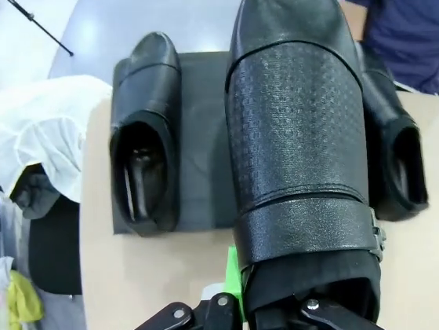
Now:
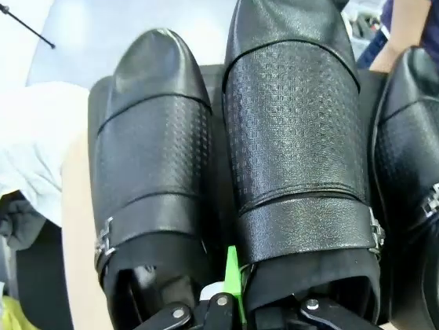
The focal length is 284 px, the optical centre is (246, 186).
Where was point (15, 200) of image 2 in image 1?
[36, 173]
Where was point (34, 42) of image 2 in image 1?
[54, 46]
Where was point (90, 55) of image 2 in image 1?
[106, 62]
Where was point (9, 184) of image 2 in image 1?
[33, 156]
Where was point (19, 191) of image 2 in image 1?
[40, 164]
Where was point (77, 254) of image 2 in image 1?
[91, 178]
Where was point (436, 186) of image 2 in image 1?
hidden
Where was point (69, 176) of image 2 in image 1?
[92, 128]
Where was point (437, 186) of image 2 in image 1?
hidden
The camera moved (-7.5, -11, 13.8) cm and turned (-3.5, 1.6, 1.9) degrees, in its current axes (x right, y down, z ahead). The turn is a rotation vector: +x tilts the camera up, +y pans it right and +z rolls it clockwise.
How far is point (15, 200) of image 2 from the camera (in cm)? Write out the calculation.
Match in image 1: (36, 173)
Lens distortion: too large to triangulate
Depth by eye ≈ 64.8 cm
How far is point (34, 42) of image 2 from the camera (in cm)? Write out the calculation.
Match in image 1: (54, 46)
Lens distortion: too large to triangulate
Depth by eye ≈ 137.8 cm
